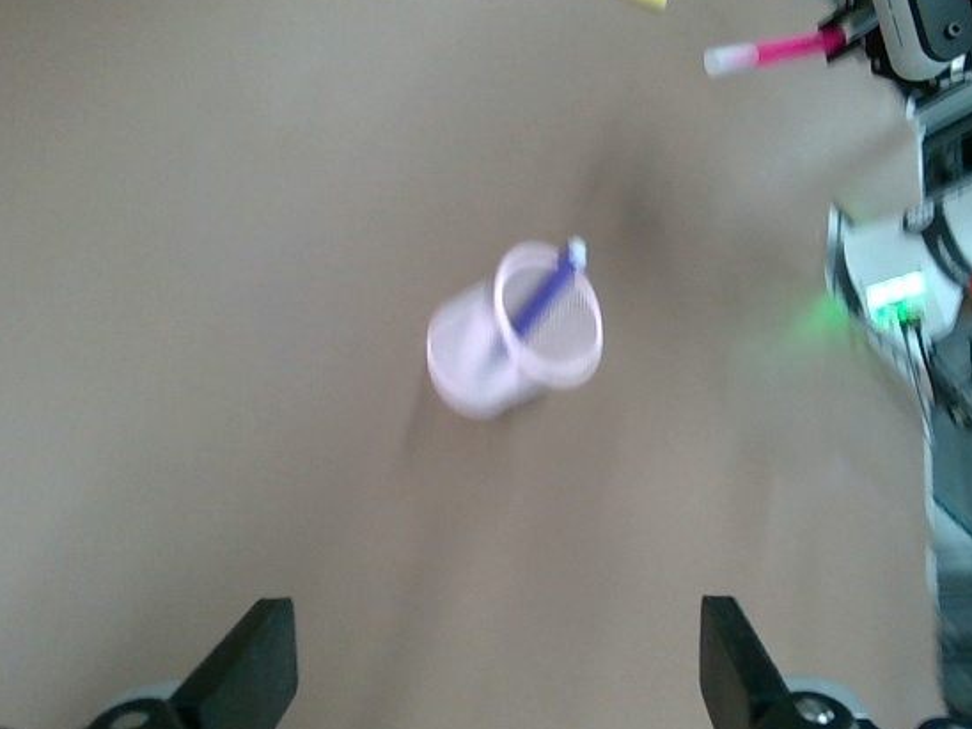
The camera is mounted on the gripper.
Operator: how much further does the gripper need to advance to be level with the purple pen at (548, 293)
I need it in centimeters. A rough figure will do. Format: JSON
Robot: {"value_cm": 29}
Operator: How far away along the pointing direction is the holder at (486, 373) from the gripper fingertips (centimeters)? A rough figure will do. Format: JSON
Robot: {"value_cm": 31}
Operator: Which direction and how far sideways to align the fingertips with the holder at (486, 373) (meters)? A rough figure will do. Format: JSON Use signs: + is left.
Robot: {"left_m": 0.03}
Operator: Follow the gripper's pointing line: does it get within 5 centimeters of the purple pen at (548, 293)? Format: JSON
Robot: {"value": false}
